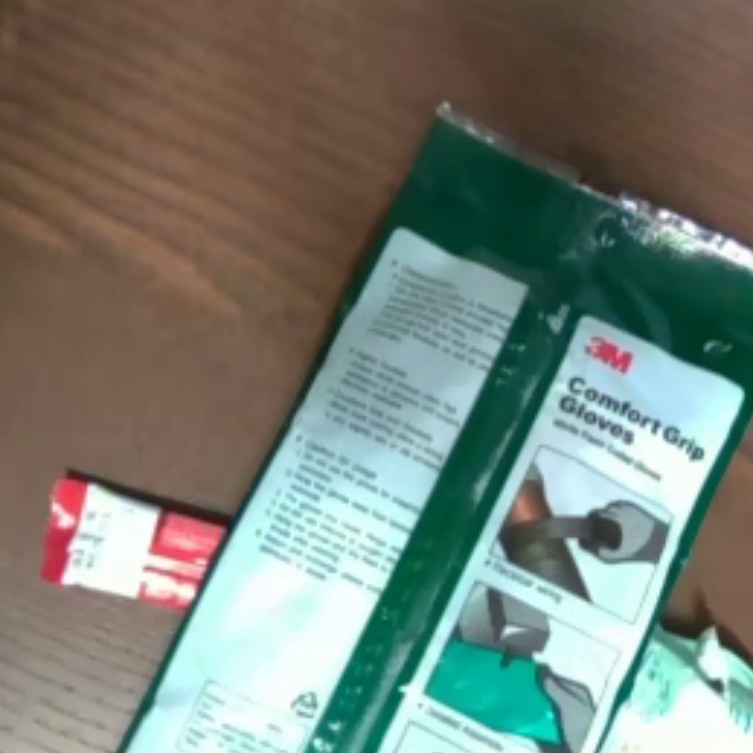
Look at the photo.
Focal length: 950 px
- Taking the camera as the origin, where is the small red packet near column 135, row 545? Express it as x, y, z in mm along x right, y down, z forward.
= (-84, 43, 304)
